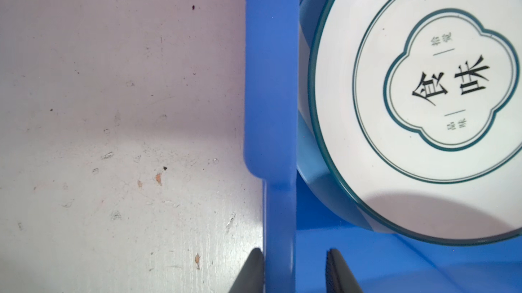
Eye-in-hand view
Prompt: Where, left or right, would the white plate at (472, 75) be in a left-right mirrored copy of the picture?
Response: left

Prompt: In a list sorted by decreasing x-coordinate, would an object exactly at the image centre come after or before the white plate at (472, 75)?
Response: after

